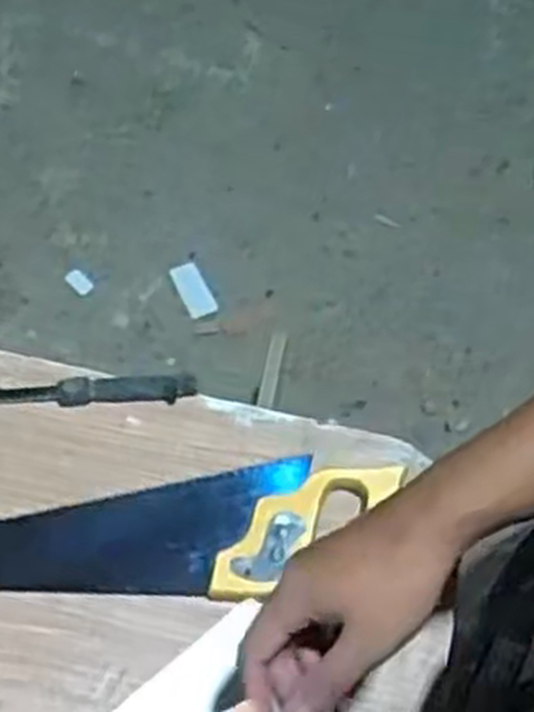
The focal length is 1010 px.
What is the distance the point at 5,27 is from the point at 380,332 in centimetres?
99.7

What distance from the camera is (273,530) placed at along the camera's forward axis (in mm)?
751

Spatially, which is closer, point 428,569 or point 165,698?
point 428,569

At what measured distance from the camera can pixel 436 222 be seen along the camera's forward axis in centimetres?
185.8

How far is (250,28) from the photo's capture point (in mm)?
2088

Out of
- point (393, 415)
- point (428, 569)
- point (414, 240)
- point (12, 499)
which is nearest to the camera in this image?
point (428, 569)

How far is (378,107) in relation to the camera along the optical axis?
1.999 metres

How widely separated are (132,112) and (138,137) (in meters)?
0.066

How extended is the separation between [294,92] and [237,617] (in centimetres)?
145.9

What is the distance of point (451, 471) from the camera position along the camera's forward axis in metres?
0.521

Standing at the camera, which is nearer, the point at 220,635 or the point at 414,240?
the point at 220,635

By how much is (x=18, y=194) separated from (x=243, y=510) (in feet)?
3.846

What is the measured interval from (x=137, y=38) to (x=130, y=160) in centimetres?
33.3

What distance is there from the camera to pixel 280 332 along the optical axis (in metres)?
1.705

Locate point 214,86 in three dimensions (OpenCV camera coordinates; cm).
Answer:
(-10.6, -54.1, 199.5)

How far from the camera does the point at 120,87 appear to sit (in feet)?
6.423

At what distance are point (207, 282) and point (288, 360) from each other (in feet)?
0.728

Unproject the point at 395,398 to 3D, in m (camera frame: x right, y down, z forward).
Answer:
(0.209, 0.068, 1.670)

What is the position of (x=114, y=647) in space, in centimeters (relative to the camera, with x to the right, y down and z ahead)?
(-10.8, 20.4, 73.3)

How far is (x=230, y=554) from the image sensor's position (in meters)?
0.751

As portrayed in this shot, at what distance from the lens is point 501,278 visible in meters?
1.799

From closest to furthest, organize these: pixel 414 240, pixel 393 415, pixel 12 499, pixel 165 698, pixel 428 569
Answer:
1. pixel 428 569
2. pixel 165 698
3. pixel 12 499
4. pixel 393 415
5. pixel 414 240

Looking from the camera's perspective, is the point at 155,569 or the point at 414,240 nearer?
the point at 155,569
